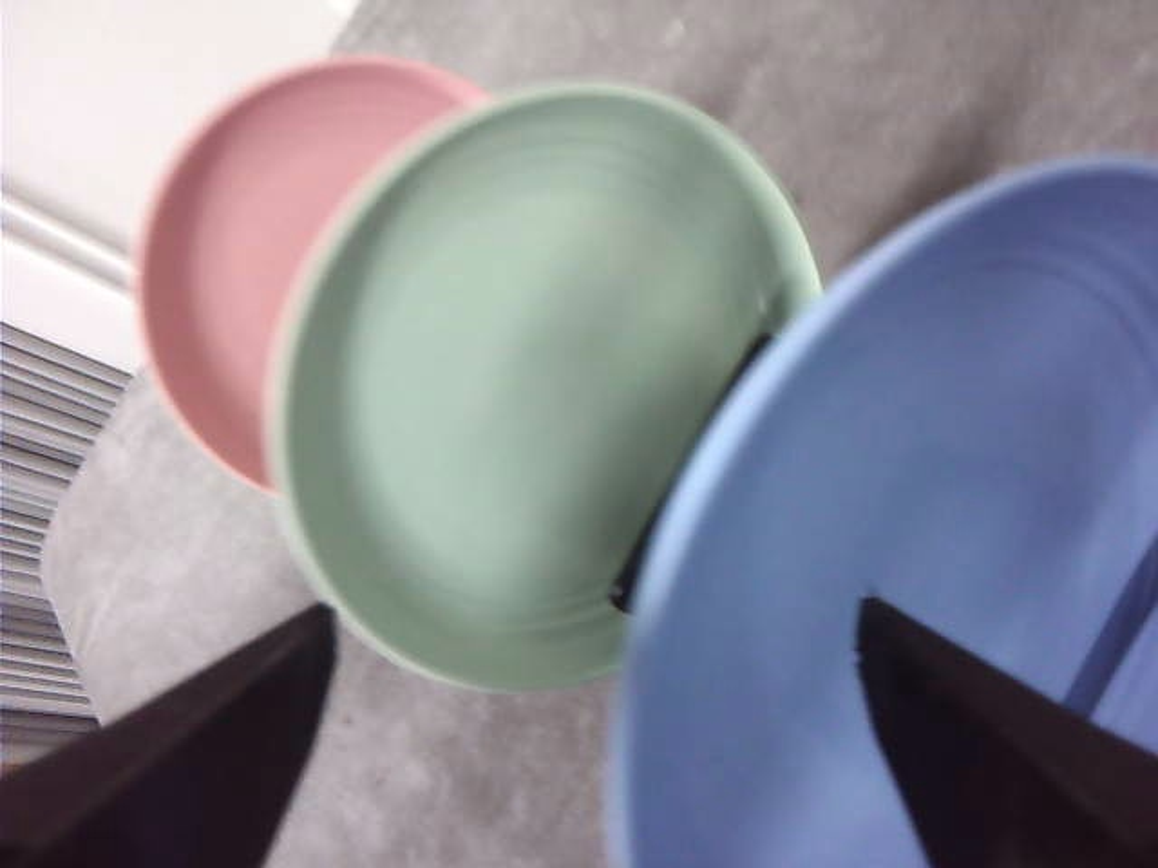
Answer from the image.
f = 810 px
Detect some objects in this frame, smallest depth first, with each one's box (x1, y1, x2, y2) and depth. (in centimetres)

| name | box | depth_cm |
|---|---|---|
| blue bowl | [608, 159, 1158, 868] | 17.6 |
| green bowl | [268, 85, 820, 691] | 26.6 |
| pink bowl | [138, 58, 487, 488] | 34.6 |

